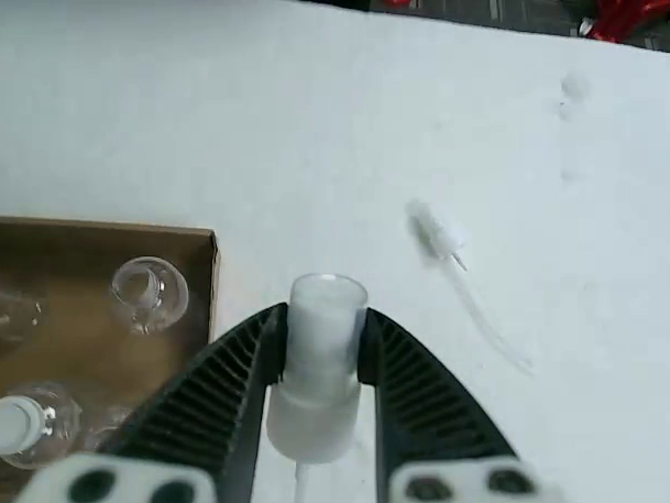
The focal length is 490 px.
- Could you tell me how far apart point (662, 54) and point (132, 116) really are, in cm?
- 49.6 centimetres
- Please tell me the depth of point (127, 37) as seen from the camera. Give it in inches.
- 16.0 inches
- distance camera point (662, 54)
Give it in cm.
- 48.6 centimetres
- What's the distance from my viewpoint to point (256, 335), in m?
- 0.123 metres
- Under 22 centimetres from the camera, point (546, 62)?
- no
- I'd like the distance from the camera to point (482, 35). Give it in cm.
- 45.7 centimetres
